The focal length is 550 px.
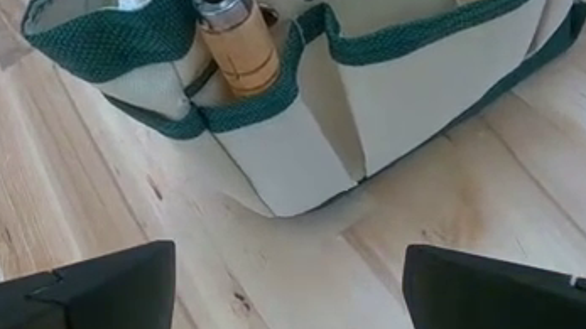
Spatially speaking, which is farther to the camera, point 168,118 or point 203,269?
point 203,269

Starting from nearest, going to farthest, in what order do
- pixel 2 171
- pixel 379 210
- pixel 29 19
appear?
pixel 29 19, pixel 379 210, pixel 2 171

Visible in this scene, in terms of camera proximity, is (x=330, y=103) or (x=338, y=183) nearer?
(x=330, y=103)

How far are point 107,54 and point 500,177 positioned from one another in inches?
6.68

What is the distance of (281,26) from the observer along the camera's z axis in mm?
173

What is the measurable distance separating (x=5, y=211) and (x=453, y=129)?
0.791 ft

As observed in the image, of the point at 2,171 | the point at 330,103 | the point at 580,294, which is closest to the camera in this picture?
the point at 580,294

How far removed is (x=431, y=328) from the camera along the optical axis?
4.06 inches

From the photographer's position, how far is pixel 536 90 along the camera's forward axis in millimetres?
257

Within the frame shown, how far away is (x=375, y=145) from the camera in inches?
8.66

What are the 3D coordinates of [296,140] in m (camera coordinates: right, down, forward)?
(0.001, -0.008, 0.194)

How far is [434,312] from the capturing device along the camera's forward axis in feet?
0.33

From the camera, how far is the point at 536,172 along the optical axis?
238mm

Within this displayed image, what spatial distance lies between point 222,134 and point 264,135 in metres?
0.01

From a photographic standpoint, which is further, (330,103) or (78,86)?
(78,86)

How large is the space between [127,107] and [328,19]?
2.74 inches

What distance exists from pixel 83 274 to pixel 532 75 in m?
0.24

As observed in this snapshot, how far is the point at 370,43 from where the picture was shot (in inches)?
6.89

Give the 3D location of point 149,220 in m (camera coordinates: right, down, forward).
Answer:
(-0.073, 0.028, 0.271)

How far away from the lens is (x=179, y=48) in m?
0.16

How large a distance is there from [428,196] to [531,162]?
4.4cm

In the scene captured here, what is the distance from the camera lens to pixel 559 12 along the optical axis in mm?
200

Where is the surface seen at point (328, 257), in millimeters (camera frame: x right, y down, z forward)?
(15, 40, 241)
